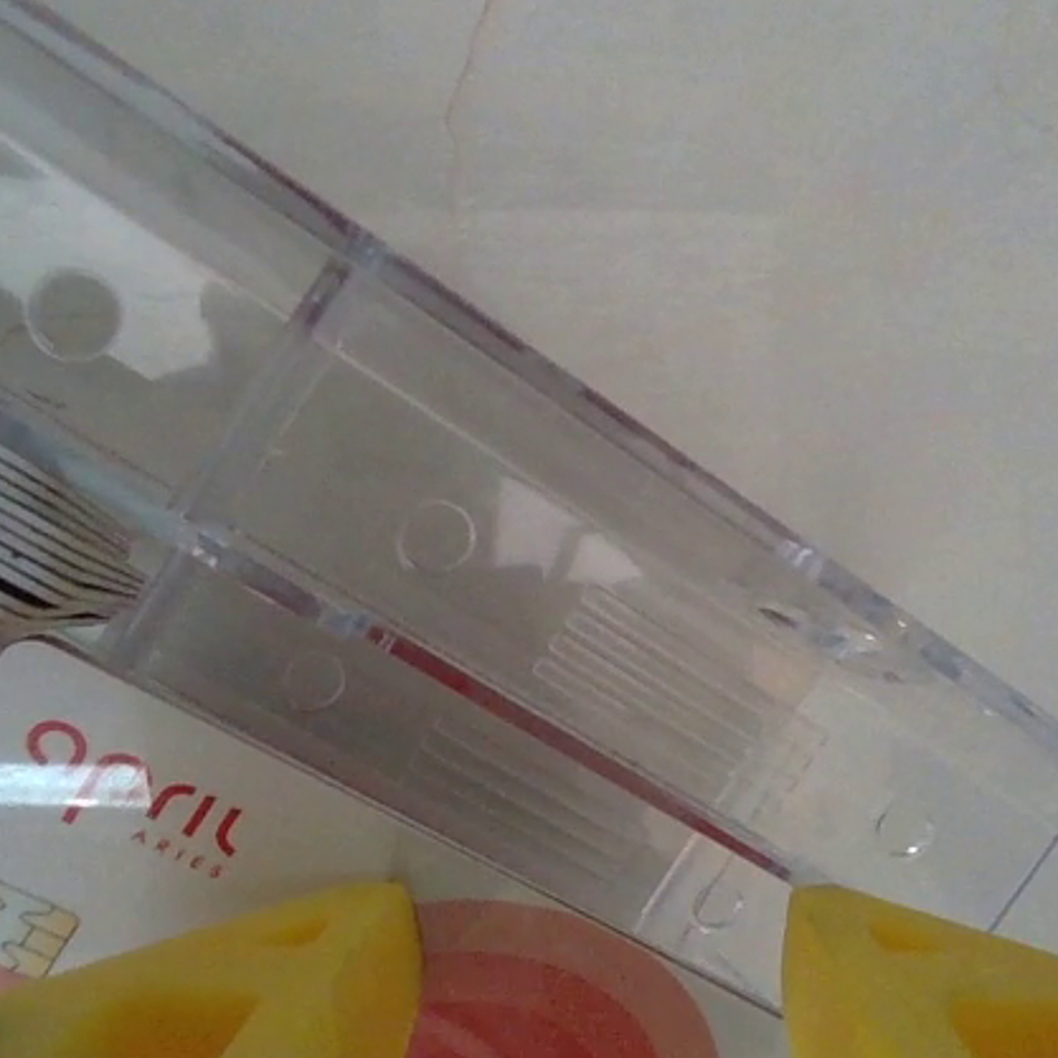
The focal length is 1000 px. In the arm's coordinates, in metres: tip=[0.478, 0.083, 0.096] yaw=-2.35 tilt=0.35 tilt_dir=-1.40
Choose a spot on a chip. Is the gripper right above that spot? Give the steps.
Chip: at (3, 922)
Going straight down, the gripper lands at: (588, 912)
Offset right in the image ≈ -0.052 m
Offset up in the image ≈ 0.003 m
Image right, in the arm's axes = (cos(yaw), sin(yaw)) = (cos(-2.35), sin(-2.35)) = (-0.703, -0.711)
Image up, in the arm's axes = (-sin(yaw), cos(yaw)) = (0.711, -0.703)
Move = offset right × image right + offset up × image up = -0.052 × (-0.703, -0.711) + 0.003 × (0.711, -0.703) = (0.039, 0.035) m
New position = tip + move = (0.478, 0.083) + (0.039, 0.035) = (0.517, 0.118) m
Length of the move = √(0.039² + 0.035²) = 0.052 m
Lined up (within 0.02 m)? 0.052 ≥ 0.02, so no
